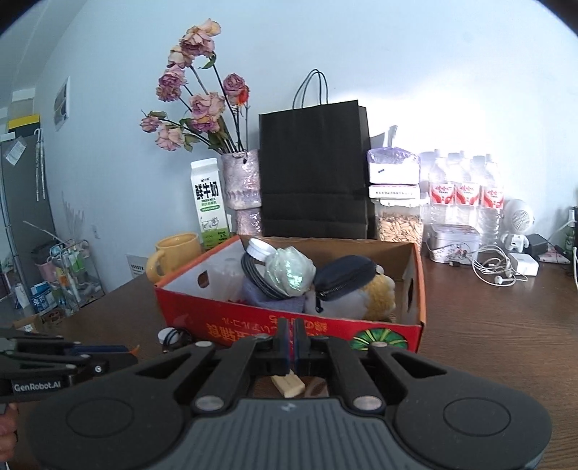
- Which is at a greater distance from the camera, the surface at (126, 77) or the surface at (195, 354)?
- The surface at (126, 77)
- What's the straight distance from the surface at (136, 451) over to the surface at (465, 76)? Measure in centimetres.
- Roughly 73.7 cm
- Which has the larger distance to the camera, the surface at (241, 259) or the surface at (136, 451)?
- The surface at (241, 259)
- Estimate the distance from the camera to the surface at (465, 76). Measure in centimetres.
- Roughly 40.8 cm
